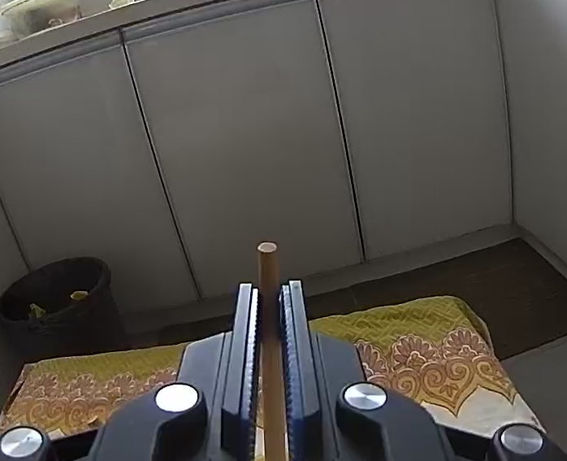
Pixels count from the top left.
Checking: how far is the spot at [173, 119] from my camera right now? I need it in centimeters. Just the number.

101.5

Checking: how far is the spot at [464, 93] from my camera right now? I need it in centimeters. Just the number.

105.1

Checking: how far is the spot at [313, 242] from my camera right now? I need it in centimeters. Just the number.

117.2

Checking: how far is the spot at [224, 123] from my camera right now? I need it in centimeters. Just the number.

102.9

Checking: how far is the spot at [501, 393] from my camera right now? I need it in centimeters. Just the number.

47.2

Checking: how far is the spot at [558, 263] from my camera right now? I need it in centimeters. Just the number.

106.1

